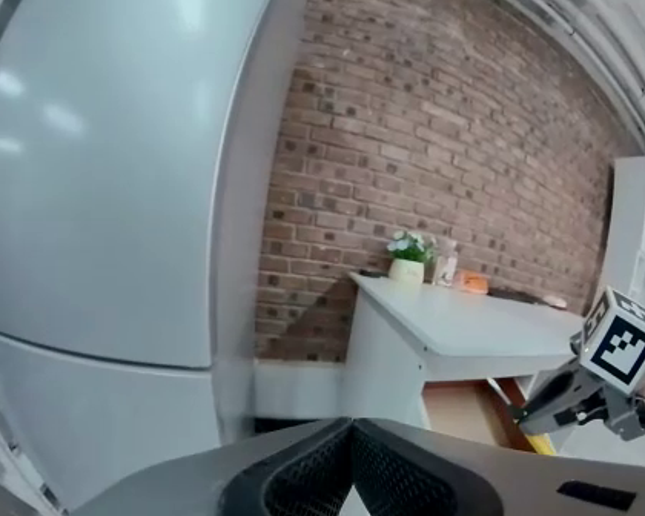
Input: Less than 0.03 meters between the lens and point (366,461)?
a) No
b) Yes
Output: a
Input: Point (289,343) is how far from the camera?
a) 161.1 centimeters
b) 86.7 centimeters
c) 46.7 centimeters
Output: b
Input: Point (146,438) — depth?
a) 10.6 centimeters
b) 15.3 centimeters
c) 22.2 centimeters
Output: c
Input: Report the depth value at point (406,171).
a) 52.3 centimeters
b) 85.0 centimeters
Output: b
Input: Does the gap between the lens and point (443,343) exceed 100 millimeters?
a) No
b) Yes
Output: b
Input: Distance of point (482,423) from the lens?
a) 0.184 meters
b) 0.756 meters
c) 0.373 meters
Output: c
